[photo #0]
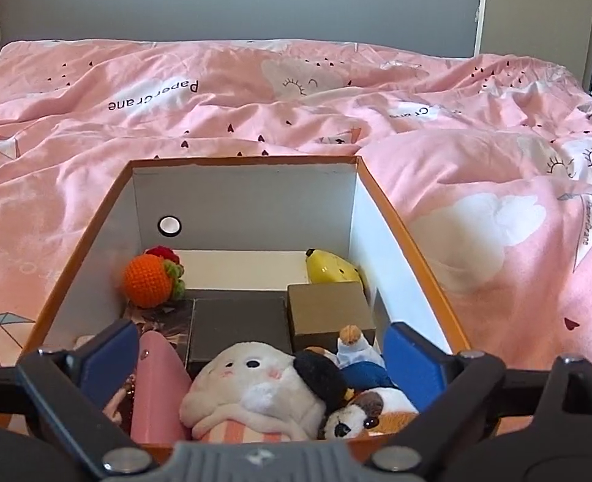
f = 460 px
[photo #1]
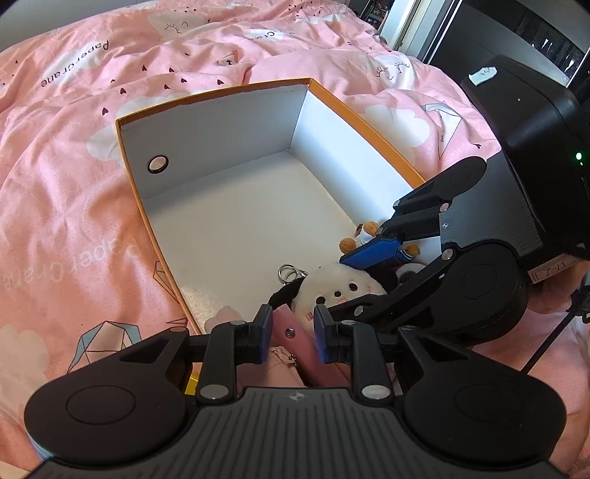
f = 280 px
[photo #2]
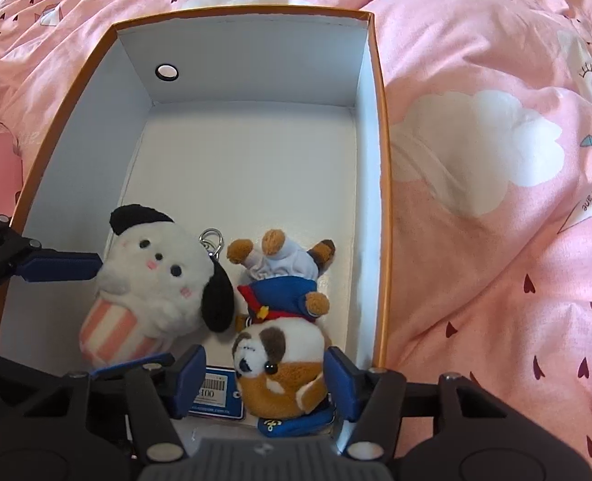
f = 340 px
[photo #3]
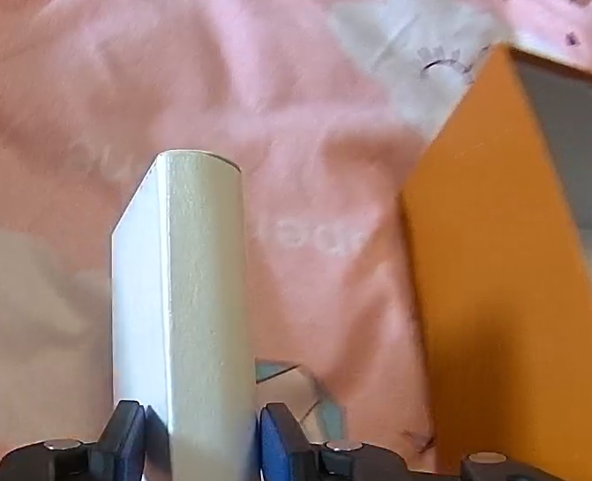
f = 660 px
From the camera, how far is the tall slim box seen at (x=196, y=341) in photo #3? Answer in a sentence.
The distance between the lens and the tall slim box seen at (x=196, y=341) in photo #3 is 13.7 cm.
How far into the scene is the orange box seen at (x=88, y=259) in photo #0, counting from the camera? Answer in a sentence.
Measured from the camera, the orange box seen at (x=88, y=259) in photo #0 is 27.6 cm away.
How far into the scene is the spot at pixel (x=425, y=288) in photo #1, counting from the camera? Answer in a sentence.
The z-distance from the camera to the spot at pixel (x=425, y=288) in photo #1 is 13.0 cm.
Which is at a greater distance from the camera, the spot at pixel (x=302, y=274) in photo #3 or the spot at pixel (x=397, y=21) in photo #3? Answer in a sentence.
Of the spot at pixel (x=302, y=274) in photo #3 and the spot at pixel (x=397, y=21) in photo #3, the more distant from the viewpoint is the spot at pixel (x=397, y=21) in photo #3.
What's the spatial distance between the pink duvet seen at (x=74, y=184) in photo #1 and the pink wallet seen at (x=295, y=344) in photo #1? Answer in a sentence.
The pink wallet seen at (x=295, y=344) in photo #1 lies at a distance from the pink duvet seen at (x=74, y=184) in photo #1 of about 29.5 cm.
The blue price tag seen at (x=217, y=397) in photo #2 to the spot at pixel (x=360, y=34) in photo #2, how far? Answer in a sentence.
The segment joining the blue price tag seen at (x=217, y=397) in photo #2 and the spot at pixel (x=360, y=34) in photo #2 has a length of 29.6 cm.
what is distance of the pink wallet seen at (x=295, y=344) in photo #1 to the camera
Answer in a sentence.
Relative to the camera, the pink wallet seen at (x=295, y=344) in photo #1 sits at a depth of 15.9 cm.
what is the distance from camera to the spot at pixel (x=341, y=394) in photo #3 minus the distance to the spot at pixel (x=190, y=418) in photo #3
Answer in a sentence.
The front-to-back separation from the spot at pixel (x=190, y=418) in photo #3 back to the spot at pixel (x=341, y=394) in photo #3 is 15.5 cm.
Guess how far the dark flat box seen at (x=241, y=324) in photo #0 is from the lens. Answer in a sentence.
The dark flat box seen at (x=241, y=324) in photo #0 sits 34.0 cm from the camera.
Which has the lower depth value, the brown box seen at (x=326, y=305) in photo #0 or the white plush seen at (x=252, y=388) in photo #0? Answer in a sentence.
Comparing how far the brown box seen at (x=326, y=305) in photo #0 and the white plush seen at (x=252, y=388) in photo #0 are from the camera, the nearer is the white plush.
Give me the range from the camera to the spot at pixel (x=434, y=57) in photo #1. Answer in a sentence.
The spot at pixel (x=434, y=57) in photo #1 appears at a camera distance of 145.9 cm.
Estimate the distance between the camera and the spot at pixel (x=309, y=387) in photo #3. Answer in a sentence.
The camera is separated from the spot at pixel (x=309, y=387) in photo #3 by 27.8 cm.
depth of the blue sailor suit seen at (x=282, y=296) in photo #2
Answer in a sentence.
The blue sailor suit seen at (x=282, y=296) in photo #2 lies at roughly 20.5 cm from the camera.
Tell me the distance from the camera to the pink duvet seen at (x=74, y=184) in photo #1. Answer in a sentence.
The picture puts the pink duvet seen at (x=74, y=184) in photo #1 at a depth of 23.4 cm.
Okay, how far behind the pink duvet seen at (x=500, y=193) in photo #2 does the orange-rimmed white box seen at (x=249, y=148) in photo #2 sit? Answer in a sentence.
The orange-rimmed white box seen at (x=249, y=148) in photo #2 is more remote from the camera than the pink duvet seen at (x=500, y=193) in photo #2 by 9.6 cm.
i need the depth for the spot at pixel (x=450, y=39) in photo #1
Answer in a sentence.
The distance between the lens and the spot at pixel (x=450, y=39) in photo #1 is 128.2 cm.
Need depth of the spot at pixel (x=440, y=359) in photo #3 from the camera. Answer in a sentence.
Measured from the camera, the spot at pixel (x=440, y=359) in photo #3 is 30.2 cm away.
